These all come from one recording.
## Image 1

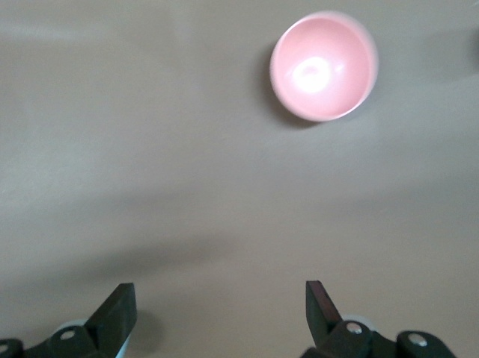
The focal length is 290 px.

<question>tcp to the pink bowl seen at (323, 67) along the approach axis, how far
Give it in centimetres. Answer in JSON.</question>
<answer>{"value_cm": 26.5}</answer>
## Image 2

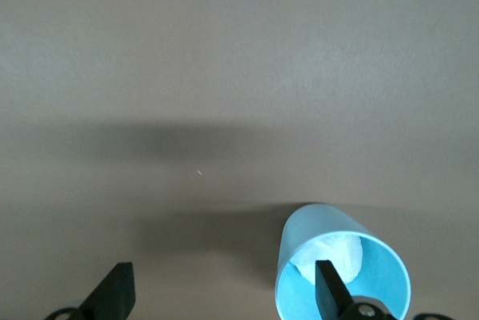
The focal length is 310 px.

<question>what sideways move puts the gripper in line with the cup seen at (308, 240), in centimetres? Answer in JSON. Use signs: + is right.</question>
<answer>{"right_cm": 4.6}</answer>
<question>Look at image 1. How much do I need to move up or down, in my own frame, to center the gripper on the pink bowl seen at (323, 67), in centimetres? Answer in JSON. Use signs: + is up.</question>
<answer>{"up_cm": 19.1}</answer>
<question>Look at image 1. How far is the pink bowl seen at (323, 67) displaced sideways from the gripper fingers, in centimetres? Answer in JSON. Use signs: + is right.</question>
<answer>{"right_cm": 12.9}</answer>
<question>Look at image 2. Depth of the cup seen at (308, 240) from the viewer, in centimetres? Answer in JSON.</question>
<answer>{"value_cm": 17.4}</answer>
